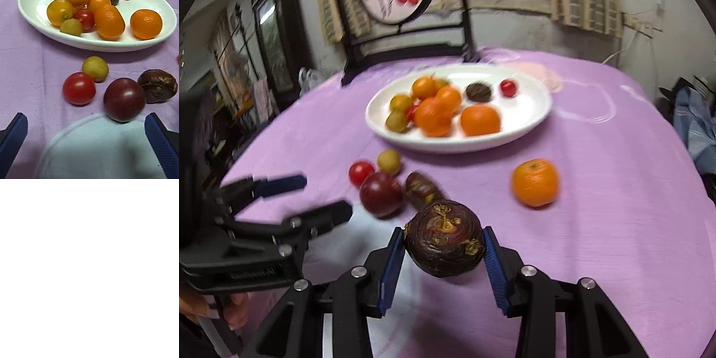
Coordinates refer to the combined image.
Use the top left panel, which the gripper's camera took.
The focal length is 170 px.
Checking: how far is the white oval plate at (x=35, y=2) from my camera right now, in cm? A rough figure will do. 27
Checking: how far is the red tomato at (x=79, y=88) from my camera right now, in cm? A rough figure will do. 15
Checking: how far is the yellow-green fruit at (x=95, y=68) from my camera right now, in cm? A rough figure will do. 17
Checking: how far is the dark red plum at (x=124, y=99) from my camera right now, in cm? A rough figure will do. 14
